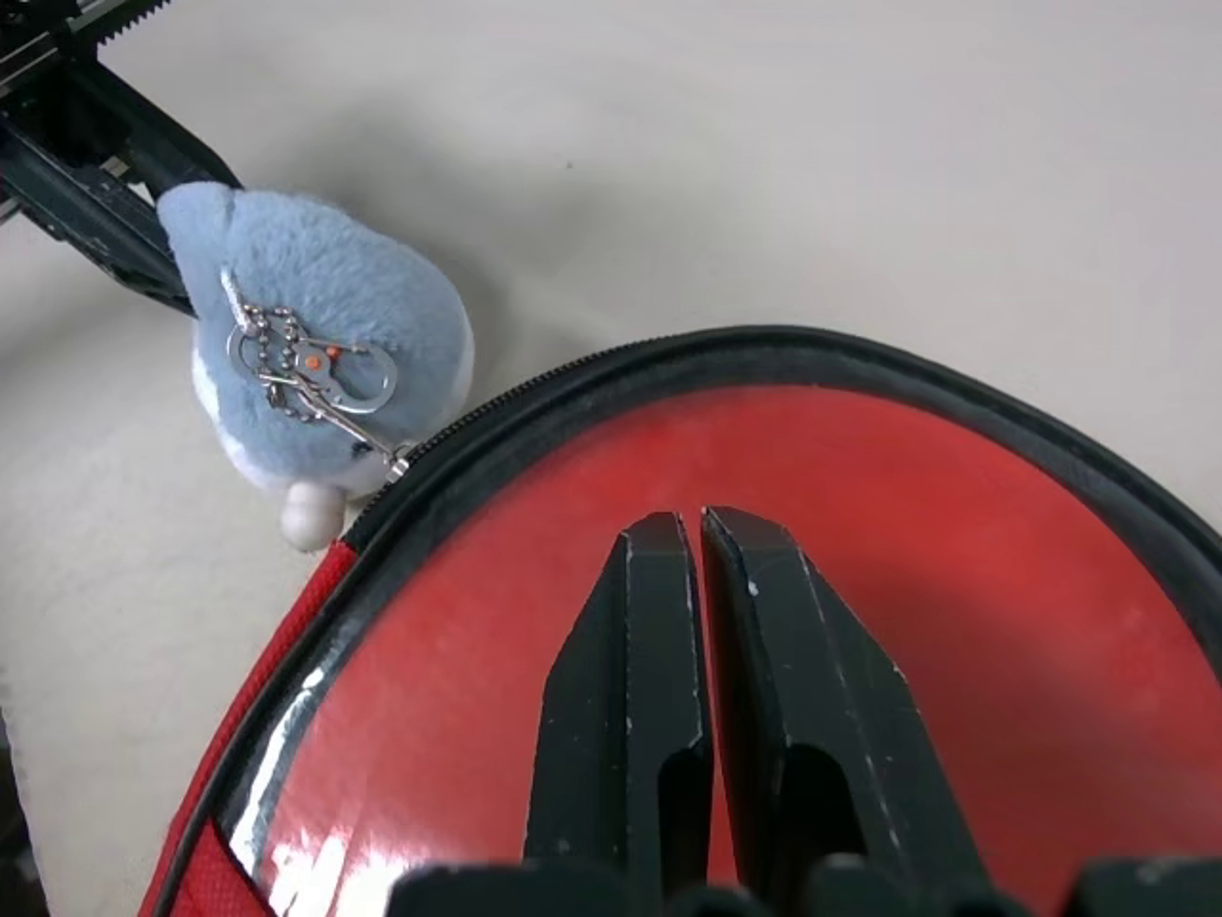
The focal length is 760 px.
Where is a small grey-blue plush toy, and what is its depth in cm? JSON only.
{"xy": [333, 354], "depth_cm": 14.6}
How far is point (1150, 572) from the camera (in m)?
0.133
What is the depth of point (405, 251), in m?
0.155
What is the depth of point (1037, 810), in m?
0.113
